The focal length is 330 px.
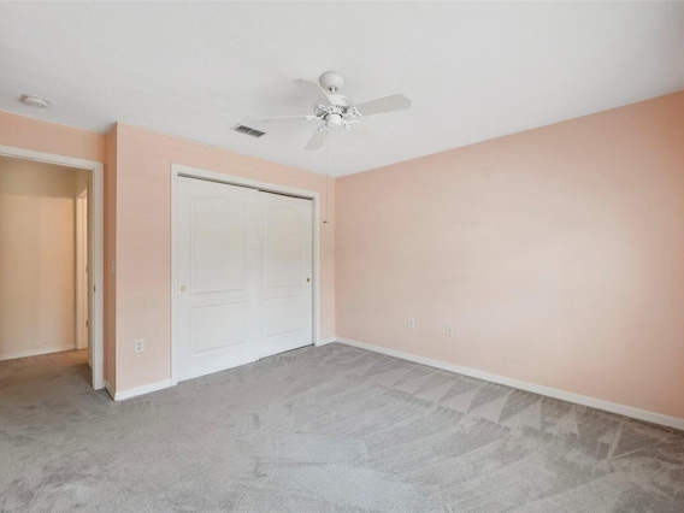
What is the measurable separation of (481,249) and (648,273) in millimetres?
1302

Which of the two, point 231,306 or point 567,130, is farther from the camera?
point 231,306

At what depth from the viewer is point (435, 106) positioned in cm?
261

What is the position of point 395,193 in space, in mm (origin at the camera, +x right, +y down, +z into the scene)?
(685, -808, 4223)

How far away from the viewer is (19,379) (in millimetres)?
3416

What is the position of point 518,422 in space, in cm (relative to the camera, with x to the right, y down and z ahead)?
(136, 128, 255)

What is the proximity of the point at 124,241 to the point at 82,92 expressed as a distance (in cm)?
121

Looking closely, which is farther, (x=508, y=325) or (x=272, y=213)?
(x=272, y=213)

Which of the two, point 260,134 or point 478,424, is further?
point 260,134

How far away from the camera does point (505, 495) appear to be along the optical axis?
1.77 metres

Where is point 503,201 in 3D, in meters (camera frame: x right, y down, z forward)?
(1.60, -0.54, 3.26)

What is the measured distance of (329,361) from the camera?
4.01m

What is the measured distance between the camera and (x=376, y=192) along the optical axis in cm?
444

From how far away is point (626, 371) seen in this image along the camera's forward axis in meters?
2.60

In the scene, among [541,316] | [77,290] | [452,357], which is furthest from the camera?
[77,290]

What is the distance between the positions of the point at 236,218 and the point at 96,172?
134cm

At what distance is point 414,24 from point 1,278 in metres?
5.33

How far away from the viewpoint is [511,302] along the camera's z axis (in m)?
3.22

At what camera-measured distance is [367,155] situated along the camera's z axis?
153 inches

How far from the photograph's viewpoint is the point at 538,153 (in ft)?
9.94

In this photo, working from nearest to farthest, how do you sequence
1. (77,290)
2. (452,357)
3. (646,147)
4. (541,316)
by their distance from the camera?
(646,147) < (541,316) < (452,357) < (77,290)

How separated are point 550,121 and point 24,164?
5928 mm

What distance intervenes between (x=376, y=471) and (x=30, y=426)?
255cm
